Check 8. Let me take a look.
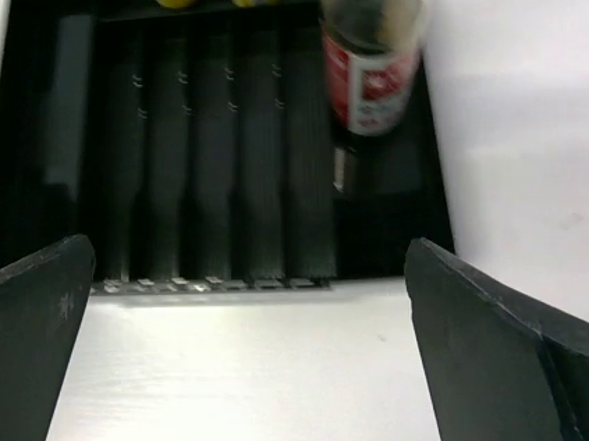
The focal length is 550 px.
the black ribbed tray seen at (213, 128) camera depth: 49.4 cm
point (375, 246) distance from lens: 46.4 cm
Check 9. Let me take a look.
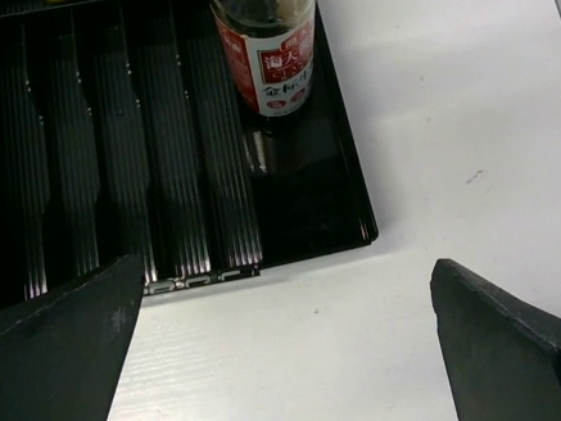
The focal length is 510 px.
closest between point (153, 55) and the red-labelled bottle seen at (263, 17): The red-labelled bottle seen at (263, 17)
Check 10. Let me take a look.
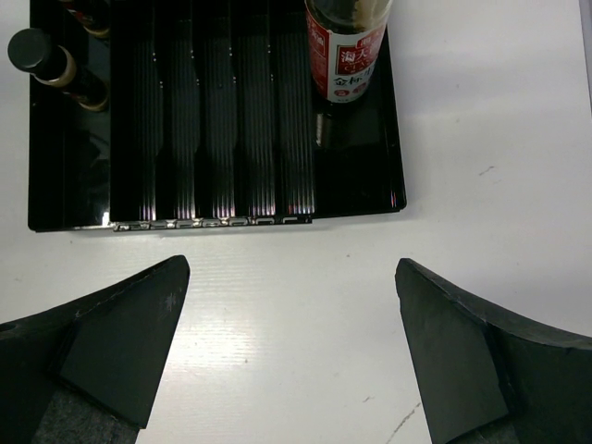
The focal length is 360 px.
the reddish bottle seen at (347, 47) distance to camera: 27.9 cm
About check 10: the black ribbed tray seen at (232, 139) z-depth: 41.3 cm
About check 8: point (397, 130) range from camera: 48.0 cm
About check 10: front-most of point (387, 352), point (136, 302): Point (136, 302)
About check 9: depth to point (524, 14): 46.1 cm
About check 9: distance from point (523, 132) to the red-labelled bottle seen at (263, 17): 27.9 cm
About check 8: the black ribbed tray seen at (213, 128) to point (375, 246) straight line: 17.8 cm
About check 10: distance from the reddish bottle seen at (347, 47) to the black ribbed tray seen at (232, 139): 18.1 cm
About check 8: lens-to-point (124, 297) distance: 47.2 cm
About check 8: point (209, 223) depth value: 47.5 cm
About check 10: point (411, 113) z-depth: 41.3 cm
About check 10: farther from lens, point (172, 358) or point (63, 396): Point (172, 358)
